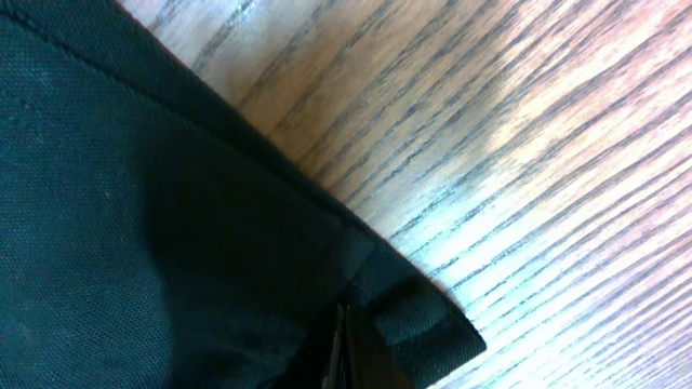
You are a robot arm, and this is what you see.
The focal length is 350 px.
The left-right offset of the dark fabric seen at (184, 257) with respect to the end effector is 40 millimeters to the left.
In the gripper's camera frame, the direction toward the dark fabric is up.
